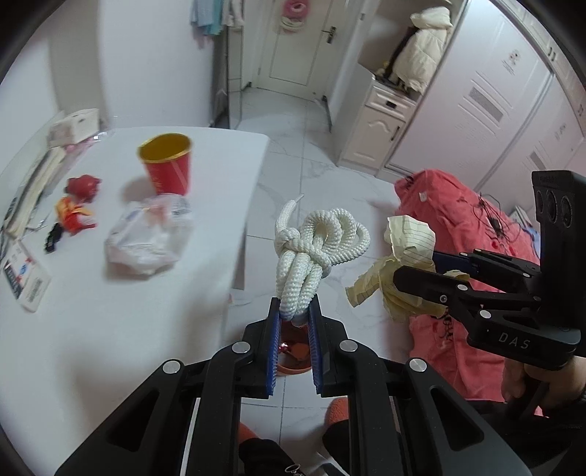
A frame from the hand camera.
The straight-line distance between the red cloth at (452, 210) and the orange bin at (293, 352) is 930 mm.
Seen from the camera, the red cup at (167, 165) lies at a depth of 223 mm.
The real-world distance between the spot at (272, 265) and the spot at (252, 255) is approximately 110 mm.
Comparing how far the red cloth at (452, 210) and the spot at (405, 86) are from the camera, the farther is the spot at (405, 86).
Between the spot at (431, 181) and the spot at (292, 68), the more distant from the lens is the spot at (292, 68).
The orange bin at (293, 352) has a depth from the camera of 855 mm.
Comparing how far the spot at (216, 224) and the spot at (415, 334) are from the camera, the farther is the spot at (415, 334).
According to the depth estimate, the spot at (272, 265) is 1085 mm from the camera.
